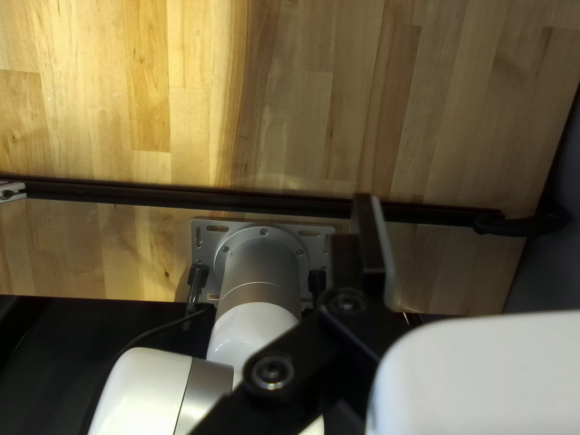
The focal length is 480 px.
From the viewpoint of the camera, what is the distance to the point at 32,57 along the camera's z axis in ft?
1.739

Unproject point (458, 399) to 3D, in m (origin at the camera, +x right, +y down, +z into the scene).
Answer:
(0.023, 0.025, 0.065)

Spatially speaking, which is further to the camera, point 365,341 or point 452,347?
point 365,341

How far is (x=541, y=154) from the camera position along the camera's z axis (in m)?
0.596

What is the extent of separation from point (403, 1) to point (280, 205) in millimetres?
270

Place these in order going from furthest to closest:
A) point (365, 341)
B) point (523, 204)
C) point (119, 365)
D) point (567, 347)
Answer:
point (523, 204) > point (119, 365) > point (365, 341) > point (567, 347)

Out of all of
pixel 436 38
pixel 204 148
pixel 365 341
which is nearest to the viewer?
pixel 365 341

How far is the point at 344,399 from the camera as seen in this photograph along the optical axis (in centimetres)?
10.6

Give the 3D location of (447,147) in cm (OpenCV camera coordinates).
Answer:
(19.6, -8.7, 58.8)

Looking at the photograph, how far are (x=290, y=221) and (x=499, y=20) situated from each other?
338 millimetres

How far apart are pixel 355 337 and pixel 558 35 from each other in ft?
1.900

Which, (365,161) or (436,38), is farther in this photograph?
(365,161)

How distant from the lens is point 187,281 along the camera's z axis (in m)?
0.639

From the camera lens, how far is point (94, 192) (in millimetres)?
586

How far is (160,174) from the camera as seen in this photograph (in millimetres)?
592

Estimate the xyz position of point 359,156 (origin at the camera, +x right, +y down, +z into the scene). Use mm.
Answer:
(86, -75, 590)

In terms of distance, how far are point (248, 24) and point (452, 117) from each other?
0.263 metres

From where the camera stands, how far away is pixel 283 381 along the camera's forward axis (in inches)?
3.55

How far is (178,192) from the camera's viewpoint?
0.590 m

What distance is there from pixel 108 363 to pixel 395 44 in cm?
75.4

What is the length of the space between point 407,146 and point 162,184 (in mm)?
306

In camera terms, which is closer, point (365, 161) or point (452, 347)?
point (452, 347)

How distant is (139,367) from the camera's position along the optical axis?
14.28 inches
